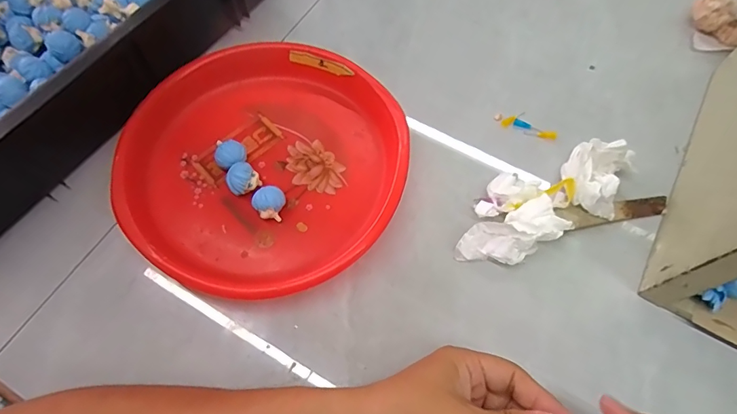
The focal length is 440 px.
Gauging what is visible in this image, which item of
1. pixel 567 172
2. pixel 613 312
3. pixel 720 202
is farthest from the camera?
pixel 567 172

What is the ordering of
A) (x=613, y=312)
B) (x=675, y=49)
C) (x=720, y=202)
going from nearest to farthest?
(x=720, y=202), (x=613, y=312), (x=675, y=49)

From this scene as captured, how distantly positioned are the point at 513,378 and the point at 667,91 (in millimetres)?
357

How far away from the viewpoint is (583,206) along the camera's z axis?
39.3 centimetres

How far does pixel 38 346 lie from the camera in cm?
35.6

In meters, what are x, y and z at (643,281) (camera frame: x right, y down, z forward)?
(0.233, 0.063, 0.376)

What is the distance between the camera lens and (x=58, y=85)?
346 mm

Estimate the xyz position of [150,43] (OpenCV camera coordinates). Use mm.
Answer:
(-196, -147, 401)

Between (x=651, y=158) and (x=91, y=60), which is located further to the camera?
(x=651, y=158)

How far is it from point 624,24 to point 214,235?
50.0 centimetres

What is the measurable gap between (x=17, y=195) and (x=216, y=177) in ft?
0.516

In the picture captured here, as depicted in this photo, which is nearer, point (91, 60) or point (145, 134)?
point (91, 60)

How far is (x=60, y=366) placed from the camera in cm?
35.1

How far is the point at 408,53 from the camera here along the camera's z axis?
485mm

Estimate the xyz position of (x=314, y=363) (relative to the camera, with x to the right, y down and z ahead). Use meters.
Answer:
(-0.043, 0.123, 0.350)

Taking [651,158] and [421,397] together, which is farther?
[651,158]

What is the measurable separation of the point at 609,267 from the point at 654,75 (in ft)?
0.762

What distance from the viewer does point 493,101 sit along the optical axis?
1.514ft

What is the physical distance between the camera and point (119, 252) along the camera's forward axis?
0.386 m

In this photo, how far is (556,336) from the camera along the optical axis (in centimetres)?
35.6

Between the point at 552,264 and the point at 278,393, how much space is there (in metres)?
0.246

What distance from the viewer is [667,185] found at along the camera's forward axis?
1.377ft

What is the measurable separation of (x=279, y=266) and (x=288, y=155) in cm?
10.9
